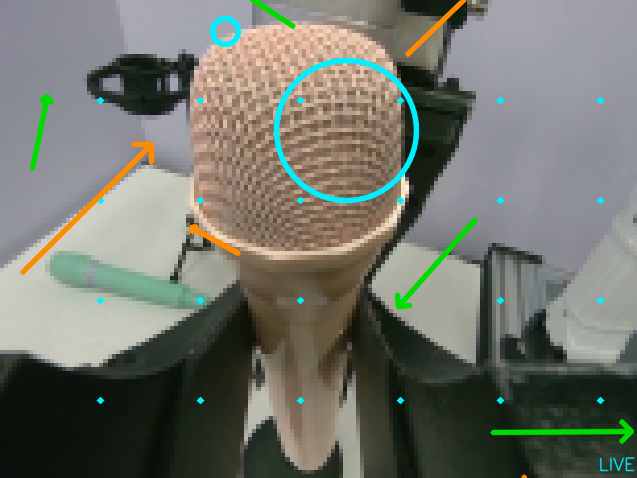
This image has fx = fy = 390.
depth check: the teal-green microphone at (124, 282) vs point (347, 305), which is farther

the teal-green microphone at (124, 282)

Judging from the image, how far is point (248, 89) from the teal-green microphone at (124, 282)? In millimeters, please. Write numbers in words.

five hundred fifty-seven millimetres

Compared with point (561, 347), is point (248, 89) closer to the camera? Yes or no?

yes

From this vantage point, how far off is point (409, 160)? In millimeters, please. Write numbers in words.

one hundred sixty-one millimetres

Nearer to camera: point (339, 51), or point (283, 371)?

point (339, 51)

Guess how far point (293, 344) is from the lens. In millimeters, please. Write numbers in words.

one hundred thirteen millimetres

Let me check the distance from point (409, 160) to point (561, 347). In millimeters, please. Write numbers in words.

three hundred forty-three millimetres

